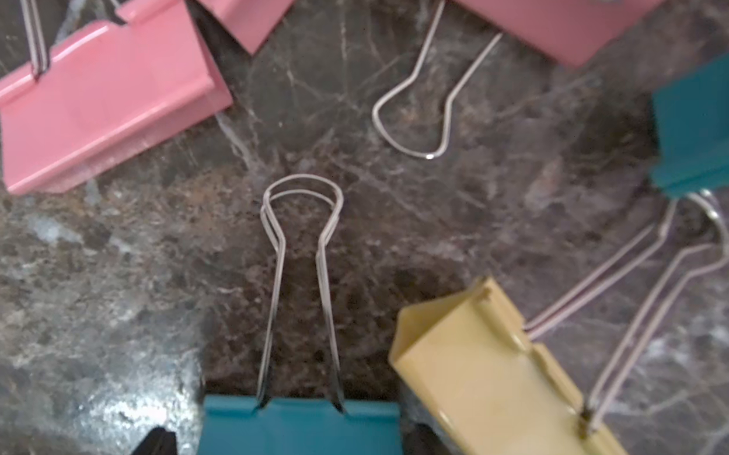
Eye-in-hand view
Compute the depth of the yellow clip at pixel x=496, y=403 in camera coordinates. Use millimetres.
92 millimetres

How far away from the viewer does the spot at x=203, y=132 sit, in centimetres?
9.4 centimetres

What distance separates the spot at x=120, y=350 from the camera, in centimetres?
9.7 centimetres

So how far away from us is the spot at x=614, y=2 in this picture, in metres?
0.085 metres

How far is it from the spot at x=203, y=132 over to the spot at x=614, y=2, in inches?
3.5 inches

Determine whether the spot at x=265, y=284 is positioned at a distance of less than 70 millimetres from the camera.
no

